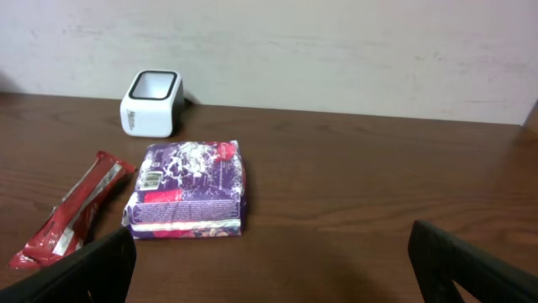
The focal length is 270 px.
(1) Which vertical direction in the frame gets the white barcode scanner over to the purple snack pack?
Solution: down
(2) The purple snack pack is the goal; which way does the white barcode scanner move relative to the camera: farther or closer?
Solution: closer
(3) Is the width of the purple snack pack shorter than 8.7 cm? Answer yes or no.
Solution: No.
